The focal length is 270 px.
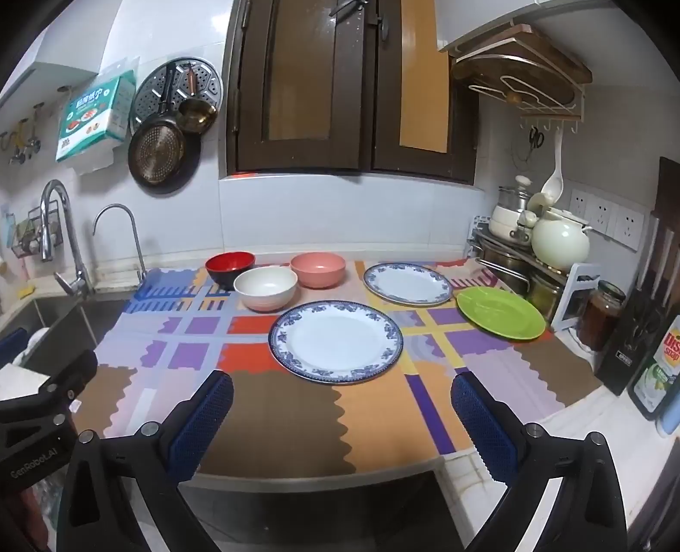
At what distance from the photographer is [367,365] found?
370 millimetres

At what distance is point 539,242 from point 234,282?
665mm

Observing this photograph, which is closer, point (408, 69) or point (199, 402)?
point (199, 402)

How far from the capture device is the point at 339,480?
21.6cm

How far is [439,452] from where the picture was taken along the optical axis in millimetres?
241

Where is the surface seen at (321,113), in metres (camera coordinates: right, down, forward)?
(-0.051, -0.436, 0.618)

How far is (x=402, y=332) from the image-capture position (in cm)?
46.0

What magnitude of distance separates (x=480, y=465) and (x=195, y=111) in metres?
0.821

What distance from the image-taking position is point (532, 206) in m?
0.510

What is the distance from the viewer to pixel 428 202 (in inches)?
28.05

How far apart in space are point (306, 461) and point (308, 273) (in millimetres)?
382

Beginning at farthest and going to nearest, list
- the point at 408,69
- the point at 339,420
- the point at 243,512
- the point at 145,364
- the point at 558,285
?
1. the point at 408,69
2. the point at 558,285
3. the point at 145,364
4. the point at 339,420
5. the point at 243,512

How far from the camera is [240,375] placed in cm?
34.6

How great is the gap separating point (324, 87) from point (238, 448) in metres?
0.787

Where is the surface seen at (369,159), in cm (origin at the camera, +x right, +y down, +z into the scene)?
(8.2, -33.1, 70.4)

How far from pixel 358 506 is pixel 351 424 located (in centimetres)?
10.7

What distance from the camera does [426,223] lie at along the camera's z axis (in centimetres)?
73.8

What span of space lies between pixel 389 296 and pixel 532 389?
348 millimetres

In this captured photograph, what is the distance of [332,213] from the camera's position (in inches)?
27.12

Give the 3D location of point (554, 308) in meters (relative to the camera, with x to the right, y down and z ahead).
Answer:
(0.503, 0.067, 0.472)

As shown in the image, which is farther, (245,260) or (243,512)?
(245,260)

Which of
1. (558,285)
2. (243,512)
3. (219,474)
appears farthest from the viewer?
(558,285)

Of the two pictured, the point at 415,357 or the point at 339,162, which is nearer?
the point at 415,357
